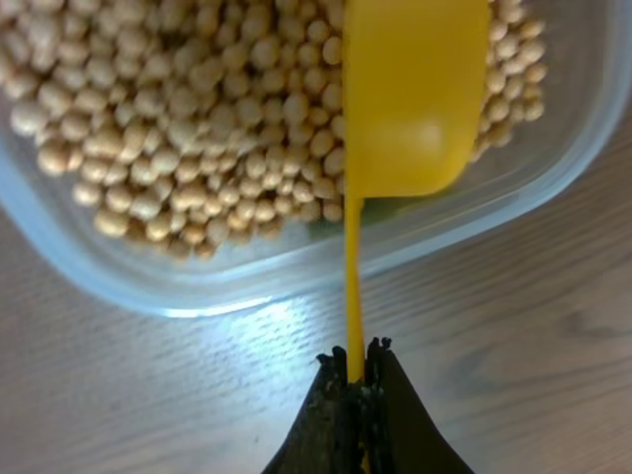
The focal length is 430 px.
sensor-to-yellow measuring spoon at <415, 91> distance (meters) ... 0.093
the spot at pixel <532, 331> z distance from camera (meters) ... 0.243
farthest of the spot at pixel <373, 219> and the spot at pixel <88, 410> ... spot at pixel <88, 410>
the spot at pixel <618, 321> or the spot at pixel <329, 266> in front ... spot at pixel <329, 266>
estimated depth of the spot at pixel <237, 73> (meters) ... 0.112
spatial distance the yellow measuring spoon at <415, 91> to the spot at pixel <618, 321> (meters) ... 0.243
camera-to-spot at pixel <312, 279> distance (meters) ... 0.124
